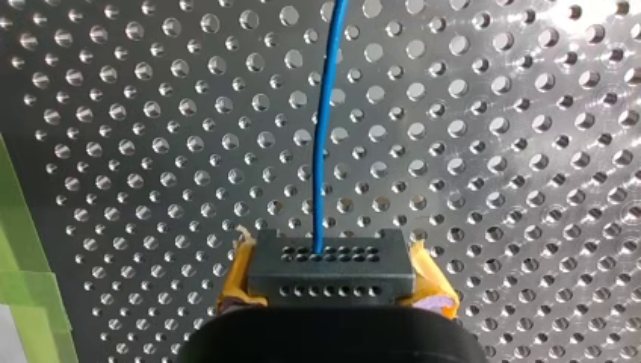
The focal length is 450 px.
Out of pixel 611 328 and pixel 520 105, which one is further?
pixel 611 328

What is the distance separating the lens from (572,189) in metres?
0.237

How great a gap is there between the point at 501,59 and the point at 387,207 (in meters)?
0.094

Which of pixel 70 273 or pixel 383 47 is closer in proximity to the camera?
pixel 383 47

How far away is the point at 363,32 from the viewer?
0.220 m

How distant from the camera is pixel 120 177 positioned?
0.265m

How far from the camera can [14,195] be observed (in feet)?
0.911

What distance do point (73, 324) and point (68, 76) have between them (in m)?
0.169

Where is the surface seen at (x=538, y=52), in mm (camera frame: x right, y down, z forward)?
(101, -66, 214)

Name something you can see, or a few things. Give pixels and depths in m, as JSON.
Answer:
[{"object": "black perforated block", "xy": [333, 280], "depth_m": 0.111}]

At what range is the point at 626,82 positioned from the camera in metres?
0.214

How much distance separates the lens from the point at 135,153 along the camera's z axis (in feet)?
0.846

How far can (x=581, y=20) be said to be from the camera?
8.14 inches

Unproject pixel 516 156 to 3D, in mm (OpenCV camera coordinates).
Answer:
(99, -19, 234)

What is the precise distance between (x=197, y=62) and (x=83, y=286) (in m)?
0.169

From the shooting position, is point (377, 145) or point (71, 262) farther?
point (71, 262)

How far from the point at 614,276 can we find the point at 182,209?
247 mm

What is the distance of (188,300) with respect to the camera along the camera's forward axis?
29.2 centimetres
